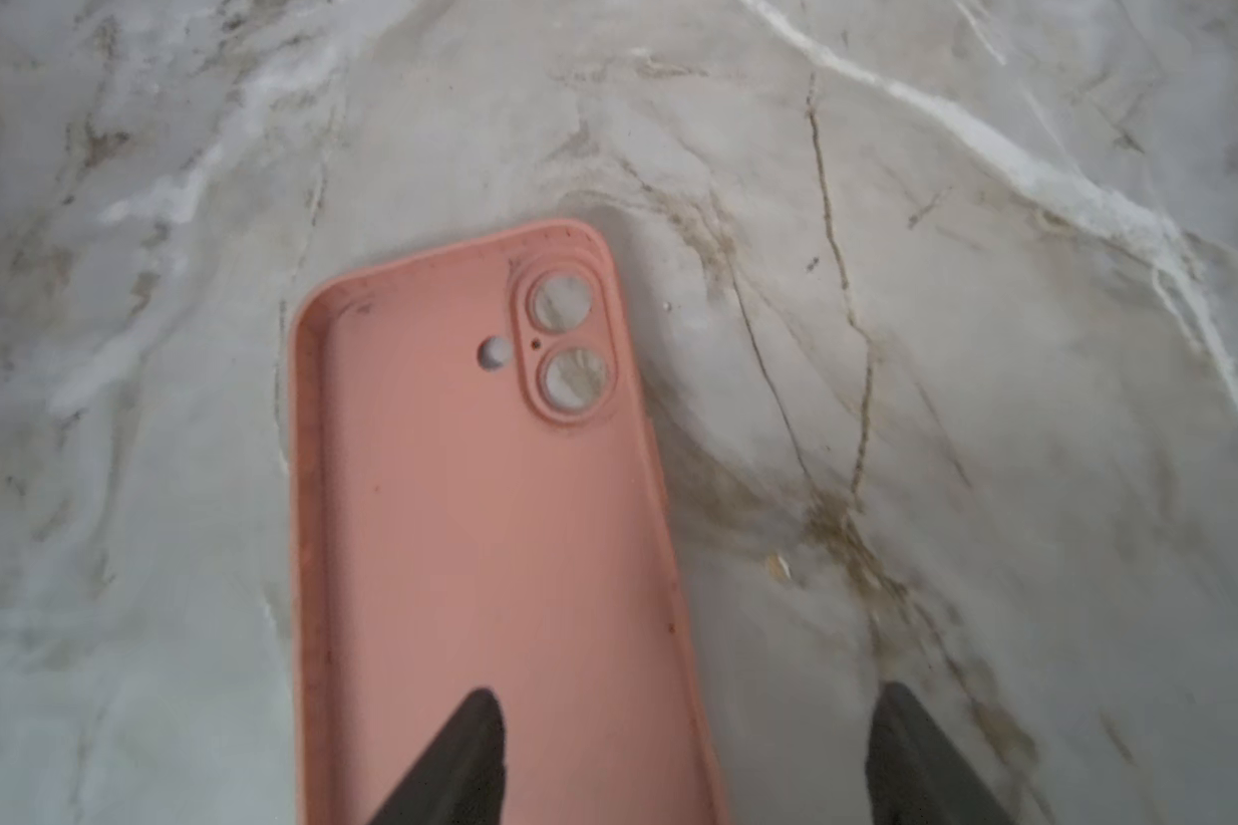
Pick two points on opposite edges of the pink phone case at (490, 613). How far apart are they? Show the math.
Physical span ≈ 7.6 cm
Endpoints: (297, 652), (677, 576)
Apparent span = √((677 - 297)² + (652 - 576)²) = 388 px
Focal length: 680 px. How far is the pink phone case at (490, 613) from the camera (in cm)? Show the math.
Depth = focal length · physical span / apparent span = 680 · 7.6 / 388 = 13.3 cm
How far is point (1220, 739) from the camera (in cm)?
12.4
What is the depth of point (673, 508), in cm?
14.2
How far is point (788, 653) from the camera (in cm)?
13.2
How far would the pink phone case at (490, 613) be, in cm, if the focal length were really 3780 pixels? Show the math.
Depth = focal length · physical span / apparent span = 3780 · 7.6 / 388 = 74.0 cm
